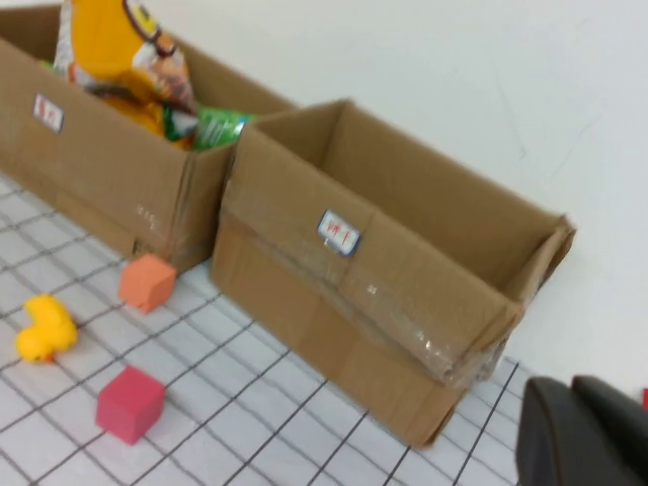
What's the camera's distance to the taped box @ (385, 305)? 0.497 m.
Need depth of the spot at (601, 251) from the camera. 0.623 m.
How far away from the viewer does the spot at (72, 211) sit? 0.634 m.
How far away from the viewer does the spot at (248, 73) sit? 0.740 m.
What's the camera depth reading for the spot at (138, 206)? 0.581 m.
